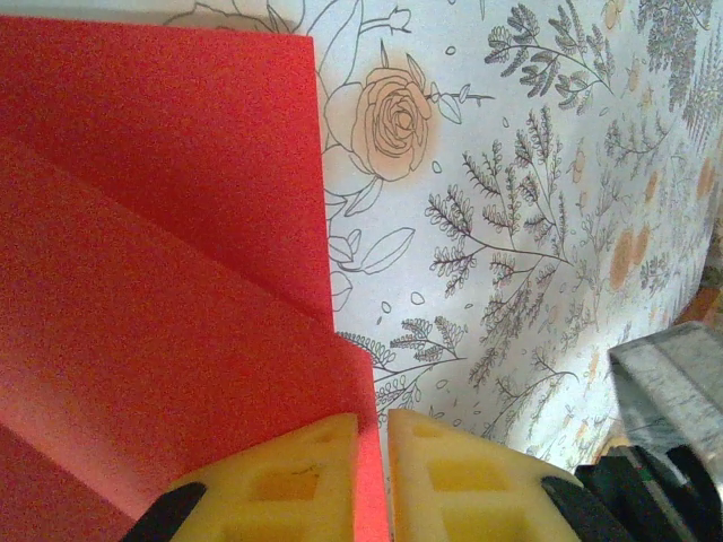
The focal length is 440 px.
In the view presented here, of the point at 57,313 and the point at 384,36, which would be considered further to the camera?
the point at 384,36

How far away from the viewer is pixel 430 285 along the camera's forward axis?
13.0 cm

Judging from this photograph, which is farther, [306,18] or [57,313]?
[306,18]

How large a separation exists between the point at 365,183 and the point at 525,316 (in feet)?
0.368

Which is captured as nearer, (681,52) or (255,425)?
(255,425)

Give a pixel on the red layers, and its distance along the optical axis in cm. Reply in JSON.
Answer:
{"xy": [171, 283], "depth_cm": 6.9}

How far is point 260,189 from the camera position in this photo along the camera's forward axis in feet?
0.258

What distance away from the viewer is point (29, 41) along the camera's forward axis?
2.17 inches

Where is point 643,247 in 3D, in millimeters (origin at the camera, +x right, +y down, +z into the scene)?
(190, -16, 298)

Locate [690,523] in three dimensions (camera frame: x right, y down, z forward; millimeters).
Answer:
(98, 76, 132)

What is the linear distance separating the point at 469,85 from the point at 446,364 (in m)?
0.086

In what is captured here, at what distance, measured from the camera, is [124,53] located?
0.061 meters

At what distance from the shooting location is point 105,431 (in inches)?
2.62

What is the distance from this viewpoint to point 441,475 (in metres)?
0.072

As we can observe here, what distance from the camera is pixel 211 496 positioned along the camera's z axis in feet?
0.200

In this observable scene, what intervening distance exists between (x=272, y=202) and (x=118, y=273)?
2.9 cm

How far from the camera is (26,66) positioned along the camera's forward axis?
0.179ft

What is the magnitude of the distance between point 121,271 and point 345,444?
45 millimetres
